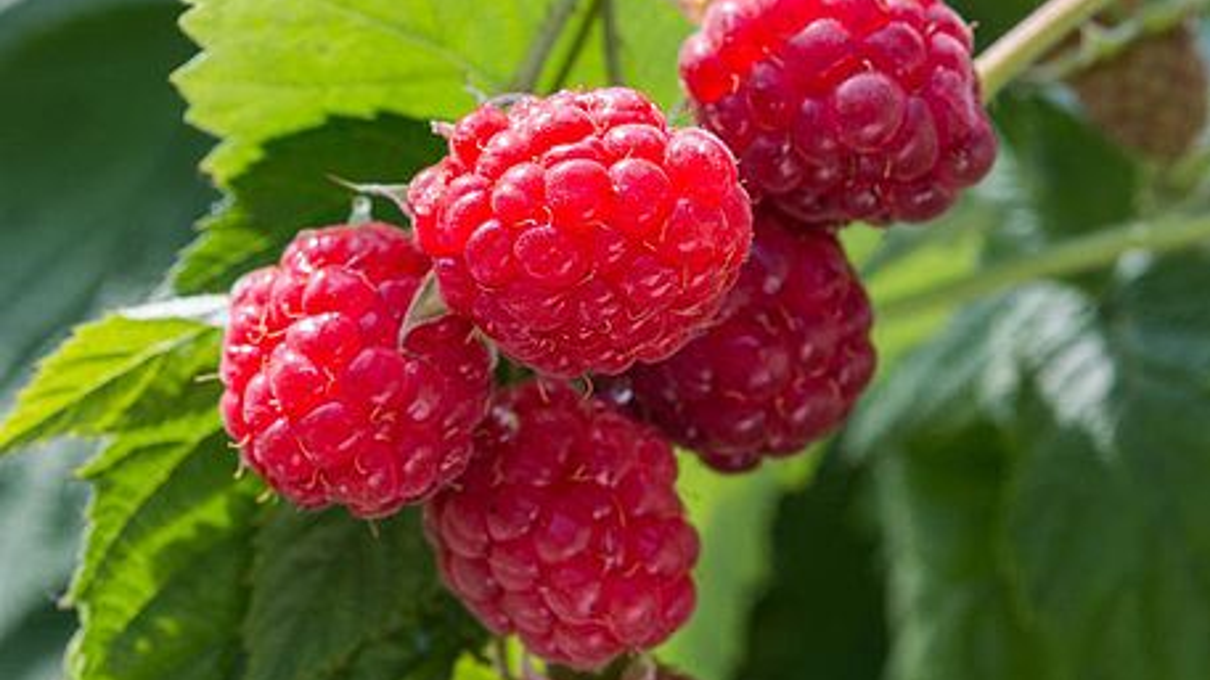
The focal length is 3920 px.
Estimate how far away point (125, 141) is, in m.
0.423
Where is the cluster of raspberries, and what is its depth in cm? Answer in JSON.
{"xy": [602, 411], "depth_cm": 26.6}
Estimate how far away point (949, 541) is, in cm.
40.7
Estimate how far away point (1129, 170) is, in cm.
35.2
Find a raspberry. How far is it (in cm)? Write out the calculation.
Position in the image: (583, 228)
Edges: (411, 205), (745, 250)
Apparent size = √((745 - 411)² + (250 - 205)²) = 337 px
Actual size ≈ 2.2 cm
Depth = focal length × actual size / apparent size = 3920 × 2.2 / 337 = 25.6 cm
